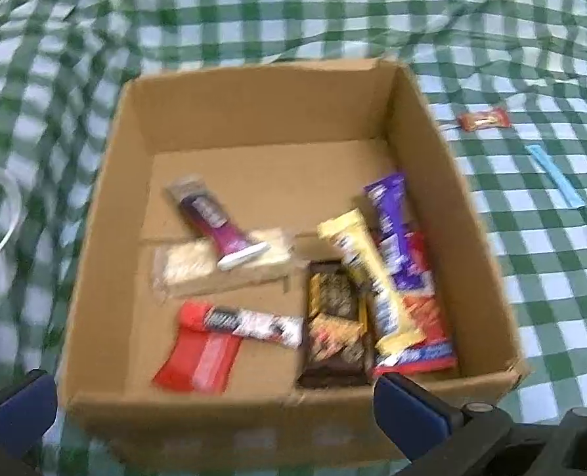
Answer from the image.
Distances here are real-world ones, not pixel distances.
How far is it from point column 150, row 315 over to point column 579, row 190? Use a full sentence.
The distance separating point column 150, row 315 and point column 579, row 190 is roughly 49.0cm.
If I'm looking through this camera, how far away is point column 519, row 362? Use a full sentence.
The distance between the lens and point column 519, row 362 is 25.4cm.
Point column 299, row 404 from point column 473, row 281, distance? Use a full sentence.
Going straight from point column 299, row 404 to point column 473, row 281 covers 15.7cm.
Estimate the distance that separates point column 519, row 362 and point column 364, row 39. Use a full sentence.
The real-world distance between point column 519, row 362 and point column 364, row 39 is approximately 48.1cm.
